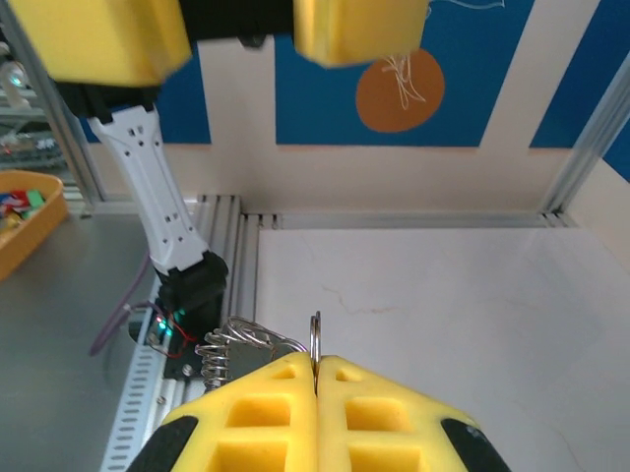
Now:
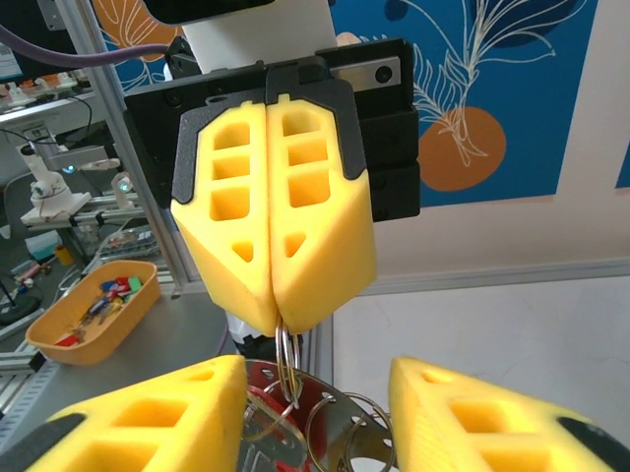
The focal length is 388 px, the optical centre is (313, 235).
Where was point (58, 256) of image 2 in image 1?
out of view
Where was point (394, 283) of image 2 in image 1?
[320, 219]
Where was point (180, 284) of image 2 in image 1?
[91, 203]
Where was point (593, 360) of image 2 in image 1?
[485, 299]
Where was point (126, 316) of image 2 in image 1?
[26, 235]
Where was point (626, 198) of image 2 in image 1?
[536, 157]
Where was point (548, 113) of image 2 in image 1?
[487, 66]
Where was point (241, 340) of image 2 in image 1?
[165, 271]
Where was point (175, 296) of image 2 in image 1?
[85, 216]
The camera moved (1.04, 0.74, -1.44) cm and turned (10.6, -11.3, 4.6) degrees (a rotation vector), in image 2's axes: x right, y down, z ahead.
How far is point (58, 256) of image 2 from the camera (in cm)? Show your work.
In image 1: out of view, so can't triangulate
Depth by eye: about 262.8 cm
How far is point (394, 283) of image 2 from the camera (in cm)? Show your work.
In image 1: (320, 219)
Lens distortion: small
Without the rotation = (320, 219) rotated by (-10.6, 11.3, -4.6) degrees = (400, 288)
Disparity in x = 400 - 394 = 6 px, too small to triangulate
Depth by eye: about 81.6 cm
